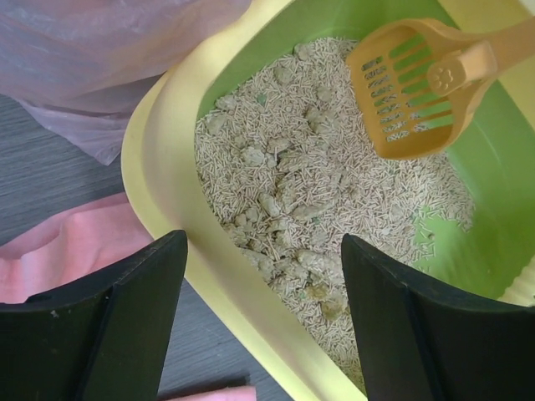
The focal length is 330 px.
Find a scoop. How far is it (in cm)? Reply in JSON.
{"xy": [420, 113], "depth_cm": 25.1}
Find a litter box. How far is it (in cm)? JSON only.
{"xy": [480, 261], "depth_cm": 33.0}
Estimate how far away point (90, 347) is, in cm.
6.9
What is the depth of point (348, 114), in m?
0.298
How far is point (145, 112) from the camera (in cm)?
19.5
